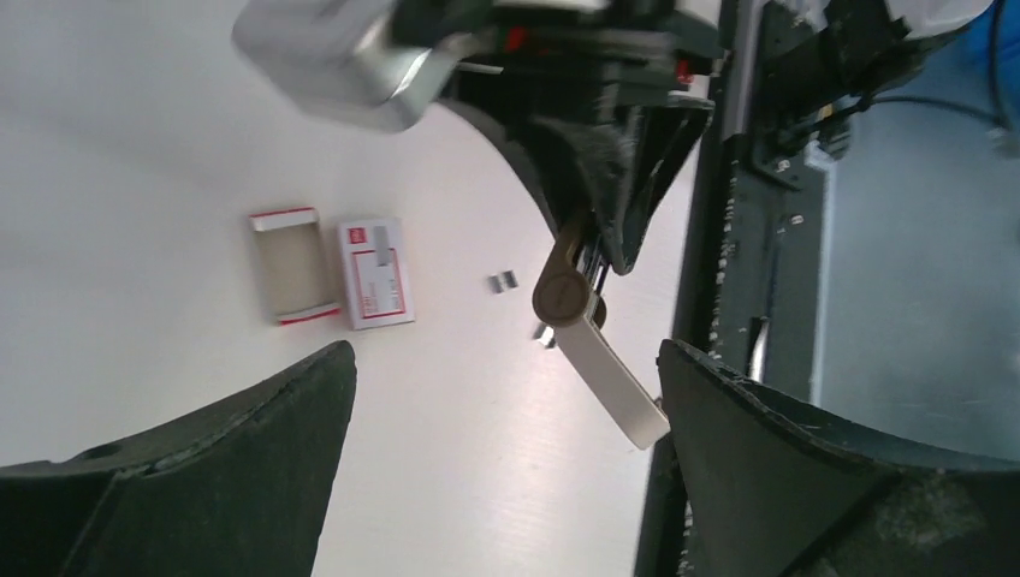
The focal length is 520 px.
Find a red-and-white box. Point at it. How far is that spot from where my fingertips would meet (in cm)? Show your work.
Where the fingertips would meet: at (506, 353), depth: about 14.9 cm
Red-and-white box: at (373, 253), depth: about 32.6 cm
Ahead = object depth - fingertip depth = 32.6 - 14.9 = 17.7 cm
Right of the fingertips: about -8.6 cm
Down from the fingertips: about -4.2 cm
Straight-line distance = sqrt(ahead^2 + right^2 + down^2) = sqrt(17.7^2 + (-8.6)^2 + (-4.2)^2) = 20.1 cm
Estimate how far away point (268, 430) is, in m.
0.095
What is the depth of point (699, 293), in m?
0.445
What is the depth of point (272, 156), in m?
0.323
